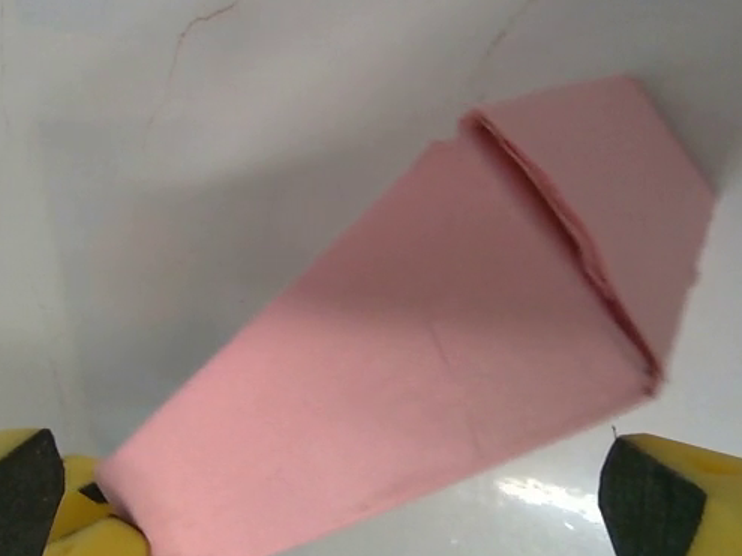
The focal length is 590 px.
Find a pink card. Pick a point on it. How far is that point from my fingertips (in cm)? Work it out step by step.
Where the fingertips would meet: pixel (330, 459), depth ≈ 9.4 cm
Pink card: pixel (496, 307), depth ≈ 8.0 cm
Forward = object depth − fingertip depth = 8.0 − 9.4 = -1.4 cm
Right of the fingertips ≈ 2.2 cm
Down from the fingertips ≈ -2.6 cm
Straight-line distance = √(forward² + right² + down²) = √((-1.4)² + 2.2² + (-2.6)²) = 3.7 cm
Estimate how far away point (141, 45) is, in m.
0.30
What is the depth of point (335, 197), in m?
0.23
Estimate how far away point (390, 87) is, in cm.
20.6
